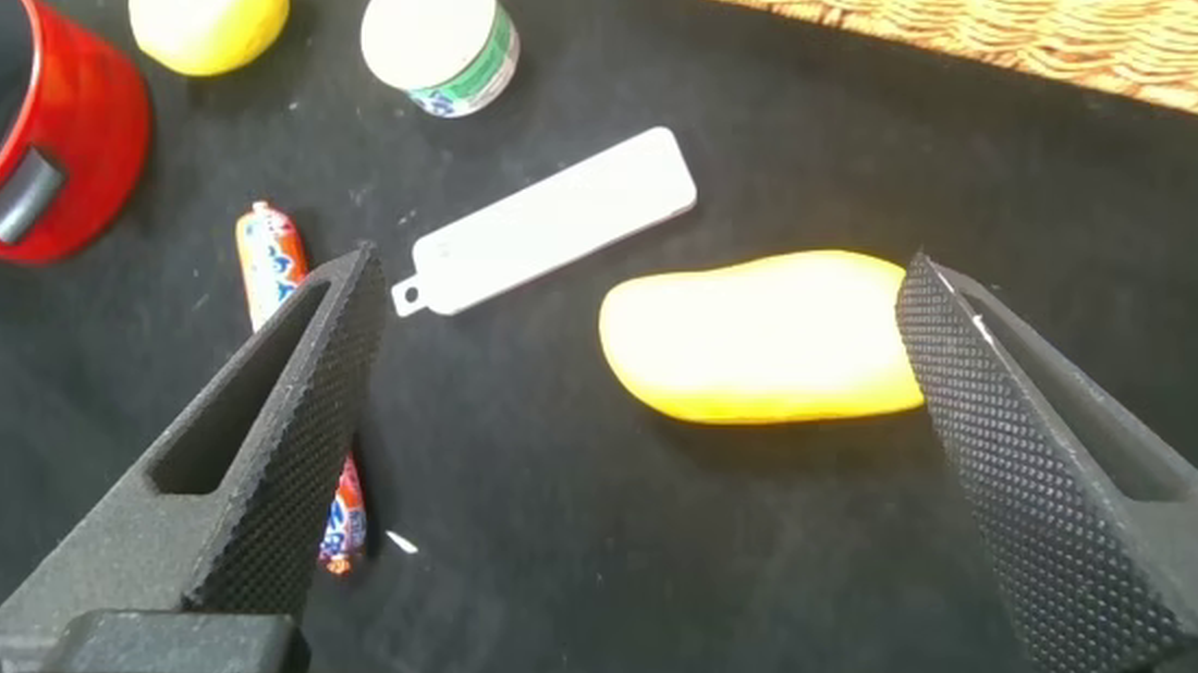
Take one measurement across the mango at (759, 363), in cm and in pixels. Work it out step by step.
True size ≈ 5.5 cm
Endpoints: (747, 262), (767, 422)
Apparent size = √((767 − 747)² + (422 − 262)²) = 161 px
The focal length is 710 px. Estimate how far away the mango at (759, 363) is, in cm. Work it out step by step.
Depth = focal length × true size ÷ apparent size = 710 × 5.5 ÷ 161 = 24.3 cm
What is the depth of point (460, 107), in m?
0.333
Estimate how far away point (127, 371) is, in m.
0.373
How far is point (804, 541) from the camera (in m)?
0.259
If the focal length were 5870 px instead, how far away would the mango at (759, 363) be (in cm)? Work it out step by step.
Depth = focal length × true size ÷ apparent size = 5870 × 5.5 ÷ 161 = 200.5 cm
